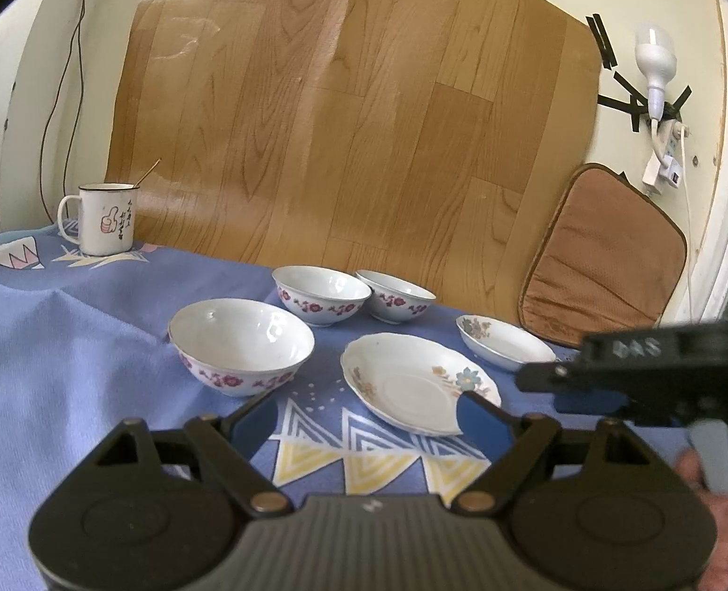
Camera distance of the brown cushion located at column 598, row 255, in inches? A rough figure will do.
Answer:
I'd say 20 inches.
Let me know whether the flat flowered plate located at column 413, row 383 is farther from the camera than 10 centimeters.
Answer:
Yes
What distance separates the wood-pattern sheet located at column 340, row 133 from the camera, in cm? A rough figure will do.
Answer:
It's 46 centimeters away.
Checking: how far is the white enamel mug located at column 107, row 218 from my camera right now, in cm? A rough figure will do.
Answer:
It's 34 centimeters away.
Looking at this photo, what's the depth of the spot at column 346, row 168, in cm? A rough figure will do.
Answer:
48 centimeters, roughly.
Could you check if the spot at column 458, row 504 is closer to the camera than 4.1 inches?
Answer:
Yes
